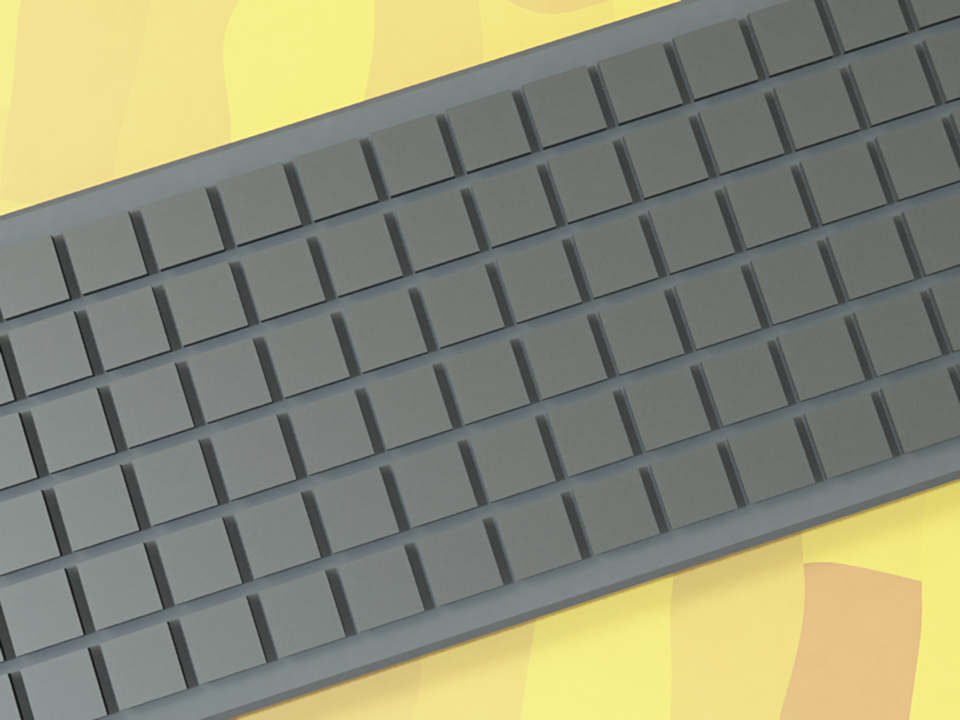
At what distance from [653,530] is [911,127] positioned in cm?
11.4

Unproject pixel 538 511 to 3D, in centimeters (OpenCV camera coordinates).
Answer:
(1.4, 3.5, 44.1)

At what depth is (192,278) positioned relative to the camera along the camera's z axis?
44.8cm

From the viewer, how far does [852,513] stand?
446 mm

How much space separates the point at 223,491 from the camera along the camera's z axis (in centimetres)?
44.5

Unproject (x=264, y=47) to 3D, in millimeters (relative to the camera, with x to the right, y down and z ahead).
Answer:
(-53, -77, 473)

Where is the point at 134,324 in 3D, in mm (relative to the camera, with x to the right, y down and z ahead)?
(-81, -8, 447)

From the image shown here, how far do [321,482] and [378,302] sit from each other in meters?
0.044

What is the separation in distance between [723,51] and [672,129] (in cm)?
2.3

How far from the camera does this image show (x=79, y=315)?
1.477 ft

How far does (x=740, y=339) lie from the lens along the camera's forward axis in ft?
1.474

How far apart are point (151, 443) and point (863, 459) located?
0.544 feet

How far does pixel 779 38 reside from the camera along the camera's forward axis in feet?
1.496

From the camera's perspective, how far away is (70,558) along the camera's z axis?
44.3cm

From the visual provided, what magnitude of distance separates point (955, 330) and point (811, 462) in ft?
0.150

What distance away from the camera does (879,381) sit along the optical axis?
0.448m

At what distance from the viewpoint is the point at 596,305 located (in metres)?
0.450
